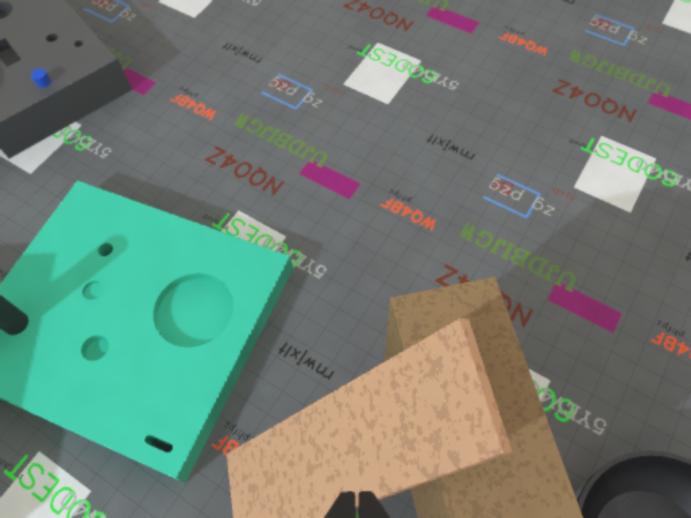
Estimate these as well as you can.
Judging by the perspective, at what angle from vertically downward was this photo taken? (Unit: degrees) approx. 28 deg
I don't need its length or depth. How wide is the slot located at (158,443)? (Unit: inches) approx. 0.2 inches
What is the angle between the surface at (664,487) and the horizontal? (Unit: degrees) approx. 38 deg
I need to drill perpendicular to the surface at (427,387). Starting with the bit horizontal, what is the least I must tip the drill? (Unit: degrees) approx. 39 deg
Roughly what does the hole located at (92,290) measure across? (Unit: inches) approx. 0.5 inches
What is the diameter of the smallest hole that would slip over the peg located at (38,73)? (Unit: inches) approx. 0.4 inches
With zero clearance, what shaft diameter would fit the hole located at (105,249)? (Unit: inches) approx. 0.4 inches
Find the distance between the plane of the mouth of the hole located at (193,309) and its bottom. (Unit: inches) approx. 0.3 inches
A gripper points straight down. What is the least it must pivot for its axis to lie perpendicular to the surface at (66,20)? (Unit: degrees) approx. 0 deg
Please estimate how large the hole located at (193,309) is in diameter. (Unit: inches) approx. 1.9 inches
